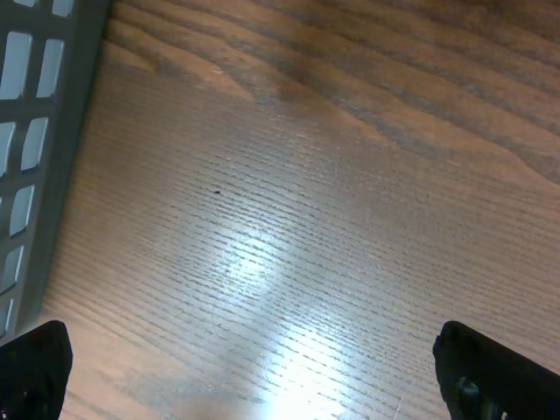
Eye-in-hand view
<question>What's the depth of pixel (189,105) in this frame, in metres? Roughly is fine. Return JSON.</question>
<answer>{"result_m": 0.21}</answer>
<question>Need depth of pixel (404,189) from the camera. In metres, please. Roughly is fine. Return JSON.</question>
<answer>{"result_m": 0.20}</answer>
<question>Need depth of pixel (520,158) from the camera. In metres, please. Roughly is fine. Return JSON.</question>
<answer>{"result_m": 0.19}</answer>
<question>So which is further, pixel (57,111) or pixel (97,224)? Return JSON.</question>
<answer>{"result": "pixel (97,224)"}</answer>
